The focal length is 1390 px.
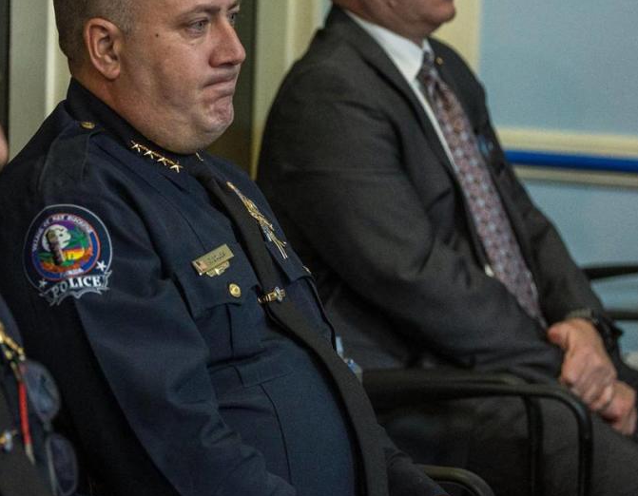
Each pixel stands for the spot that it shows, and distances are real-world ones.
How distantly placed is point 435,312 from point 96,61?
94 centimetres

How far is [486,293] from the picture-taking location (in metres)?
2.70

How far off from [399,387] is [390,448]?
0.27 m

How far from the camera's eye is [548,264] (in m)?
3.11

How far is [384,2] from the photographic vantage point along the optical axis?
9.75ft

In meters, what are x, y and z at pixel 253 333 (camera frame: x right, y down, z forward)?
(-0.09, 0.12, 1.89)

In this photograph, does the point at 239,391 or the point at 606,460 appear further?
the point at 606,460

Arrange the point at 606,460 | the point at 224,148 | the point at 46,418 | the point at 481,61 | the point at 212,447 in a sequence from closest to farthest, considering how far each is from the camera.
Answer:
the point at 46,418 < the point at 212,447 < the point at 606,460 < the point at 224,148 < the point at 481,61

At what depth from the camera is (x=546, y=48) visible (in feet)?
12.2

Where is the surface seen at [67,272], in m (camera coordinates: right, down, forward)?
(-0.31, 0.03, 1.71)

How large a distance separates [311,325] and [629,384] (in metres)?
1.20

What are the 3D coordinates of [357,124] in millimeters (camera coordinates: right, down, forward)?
(73, -238, 2658)

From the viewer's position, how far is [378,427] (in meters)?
2.06

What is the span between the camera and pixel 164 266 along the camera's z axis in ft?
5.98

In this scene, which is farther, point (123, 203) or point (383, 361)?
point (383, 361)

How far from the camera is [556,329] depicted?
284cm

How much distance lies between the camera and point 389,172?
265 centimetres

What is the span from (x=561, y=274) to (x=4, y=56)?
54.6 inches

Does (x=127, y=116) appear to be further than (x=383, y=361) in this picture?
No

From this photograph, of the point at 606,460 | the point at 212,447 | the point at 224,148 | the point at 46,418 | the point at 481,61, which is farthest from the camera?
the point at 481,61

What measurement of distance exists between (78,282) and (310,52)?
1.26 meters

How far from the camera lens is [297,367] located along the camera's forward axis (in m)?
1.92

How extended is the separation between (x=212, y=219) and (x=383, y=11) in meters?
1.17
